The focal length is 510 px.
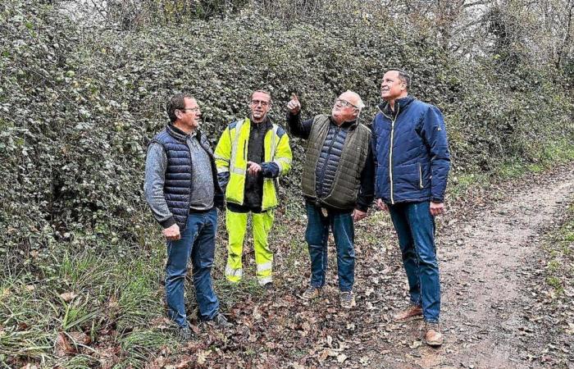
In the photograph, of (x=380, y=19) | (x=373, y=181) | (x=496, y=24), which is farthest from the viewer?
(x=496, y=24)

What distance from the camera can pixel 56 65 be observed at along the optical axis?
227 inches

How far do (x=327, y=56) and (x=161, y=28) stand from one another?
11.7 ft

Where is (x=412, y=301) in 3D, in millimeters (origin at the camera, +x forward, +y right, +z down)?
(5105, 1256, 1174)

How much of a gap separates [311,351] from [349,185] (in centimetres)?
166

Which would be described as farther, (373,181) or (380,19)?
(380,19)

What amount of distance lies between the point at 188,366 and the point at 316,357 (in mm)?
1141

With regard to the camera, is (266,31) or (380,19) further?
(380,19)

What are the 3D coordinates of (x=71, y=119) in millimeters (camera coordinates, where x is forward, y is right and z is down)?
(5367, -2274, -689)

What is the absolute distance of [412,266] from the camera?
16.2 ft

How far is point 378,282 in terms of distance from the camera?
20.5ft

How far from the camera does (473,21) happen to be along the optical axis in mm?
17438

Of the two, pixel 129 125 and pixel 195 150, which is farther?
pixel 129 125

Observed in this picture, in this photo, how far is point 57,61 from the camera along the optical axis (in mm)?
5895

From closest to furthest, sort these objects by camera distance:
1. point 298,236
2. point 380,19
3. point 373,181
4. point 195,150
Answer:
1. point 195,150
2. point 373,181
3. point 298,236
4. point 380,19

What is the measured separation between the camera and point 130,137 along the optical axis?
5938 millimetres

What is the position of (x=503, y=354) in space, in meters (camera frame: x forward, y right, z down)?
(4.40, 1.88, 1.47)

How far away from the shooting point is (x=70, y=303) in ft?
13.6

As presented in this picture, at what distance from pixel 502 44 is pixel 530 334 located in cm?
1558

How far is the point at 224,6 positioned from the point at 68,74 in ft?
23.8

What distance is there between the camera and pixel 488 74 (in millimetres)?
17203

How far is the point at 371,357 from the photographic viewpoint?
14.7 feet

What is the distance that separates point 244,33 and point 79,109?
15.4 feet
